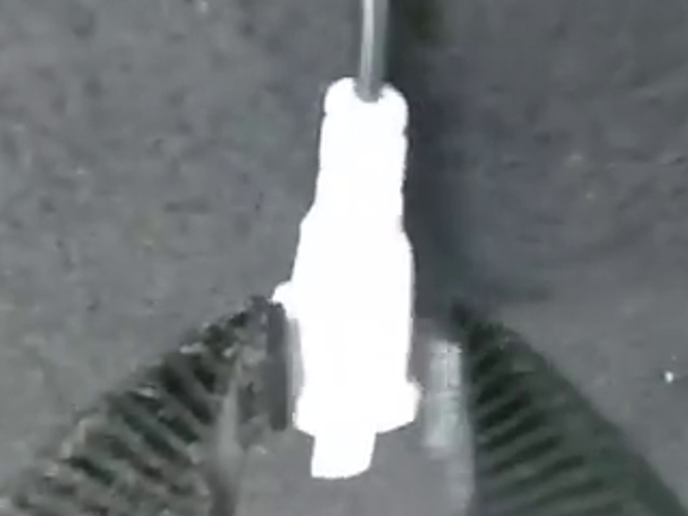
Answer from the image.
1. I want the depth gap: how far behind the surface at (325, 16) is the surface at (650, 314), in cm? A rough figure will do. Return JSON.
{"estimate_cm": 3}
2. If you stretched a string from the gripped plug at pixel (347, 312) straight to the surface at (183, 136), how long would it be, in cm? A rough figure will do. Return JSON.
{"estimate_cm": 3}
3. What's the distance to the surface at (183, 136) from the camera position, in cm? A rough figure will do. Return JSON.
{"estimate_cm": 12}
